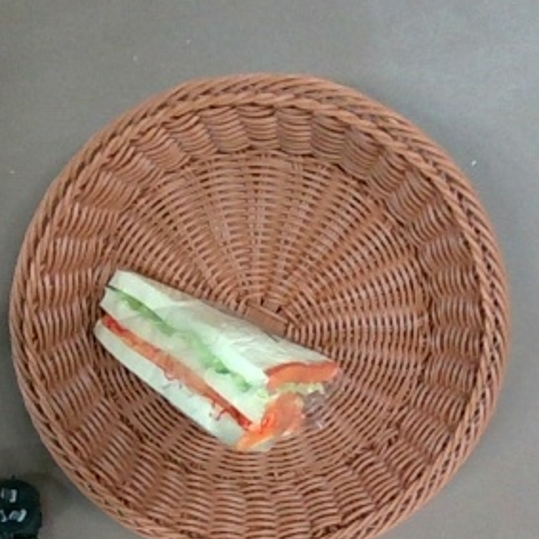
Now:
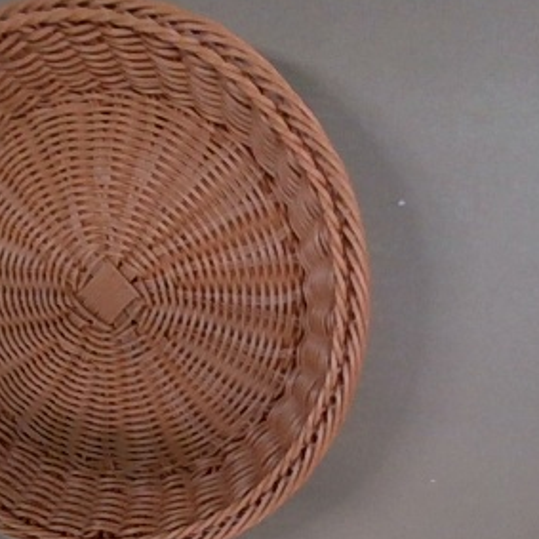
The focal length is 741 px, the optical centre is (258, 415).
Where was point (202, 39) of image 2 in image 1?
[296, 91]
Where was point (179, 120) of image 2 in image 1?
[271, 163]
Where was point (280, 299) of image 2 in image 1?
[405, 278]
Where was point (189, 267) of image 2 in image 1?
[323, 281]
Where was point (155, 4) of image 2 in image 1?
[245, 78]
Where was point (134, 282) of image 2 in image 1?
[279, 311]
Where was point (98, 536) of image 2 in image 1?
[326, 531]
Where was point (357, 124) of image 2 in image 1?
[417, 111]
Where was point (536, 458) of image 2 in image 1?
out of view
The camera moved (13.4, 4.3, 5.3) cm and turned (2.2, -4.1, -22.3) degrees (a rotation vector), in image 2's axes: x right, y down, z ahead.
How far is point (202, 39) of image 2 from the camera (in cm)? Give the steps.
Same point in image 1: (296, 91)
Lens distortion: small
Corrected for the turn = (296, 91) rotated by (-2.2, 4.1, 22.3) degrees = (462, 168)
Parallax in x = 462 - 202 = 260 px
Pixels from centre = 462 - 258 = 204 px
Depth = (focal length * move right - pixels from centre * move ahead) / parallax = (741 * 13.4 - 204 * 5.3) / 260 = (9929.4 - 1081.2) / 260 = 8848.2 / 260 = 34.0 cm
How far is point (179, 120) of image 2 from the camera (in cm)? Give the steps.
Same point in image 1: (271, 163)
Lens distortion: small
Corrected for the turn = (271, 163) rotated by (-2.2, 4.1, 22.3) degrees = (412, 225)
Parallax in x = 412 - 179 = 233 px
Pixels from centre = 412 - 258 = 154 px
Depth = (focal length * move right - pixels from centre * move ahead) / parallax = (741 * 13.4 - 154 * 5.3) / 233 = (9929.4 - 816.2) / 233 = 9113.2 / 233 = 39.1 cm
